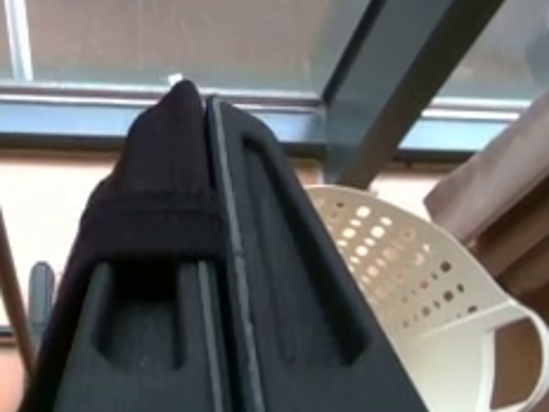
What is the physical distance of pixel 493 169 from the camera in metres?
1.208

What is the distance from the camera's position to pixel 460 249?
1.090m

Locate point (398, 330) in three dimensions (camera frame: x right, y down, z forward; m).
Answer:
(0.188, 0.195, 1.270)

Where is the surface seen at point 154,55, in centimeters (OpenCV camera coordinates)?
(-21.1, -26.3, 131.4)

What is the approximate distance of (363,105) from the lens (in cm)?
126.4

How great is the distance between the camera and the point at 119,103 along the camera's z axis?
4.560 ft

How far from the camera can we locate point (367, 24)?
123.7 centimetres

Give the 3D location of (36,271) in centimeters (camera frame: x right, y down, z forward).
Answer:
(-39.4, 10.9, 122.5)

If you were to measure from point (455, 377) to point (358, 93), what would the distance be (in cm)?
46.5

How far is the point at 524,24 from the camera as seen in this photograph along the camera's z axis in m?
1.304

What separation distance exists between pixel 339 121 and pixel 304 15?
0.220m

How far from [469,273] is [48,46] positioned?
0.764 metres

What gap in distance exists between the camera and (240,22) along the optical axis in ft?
4.099

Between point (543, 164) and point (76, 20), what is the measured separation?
2.389 feet

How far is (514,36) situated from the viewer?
1331mm

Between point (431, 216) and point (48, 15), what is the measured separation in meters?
0.748

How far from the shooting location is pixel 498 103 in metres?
1.534
